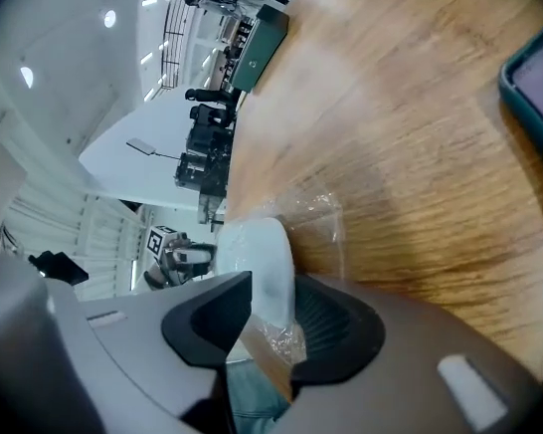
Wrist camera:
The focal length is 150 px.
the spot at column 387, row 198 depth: 6 cm
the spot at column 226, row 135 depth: 96 cm
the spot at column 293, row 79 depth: 15 cm
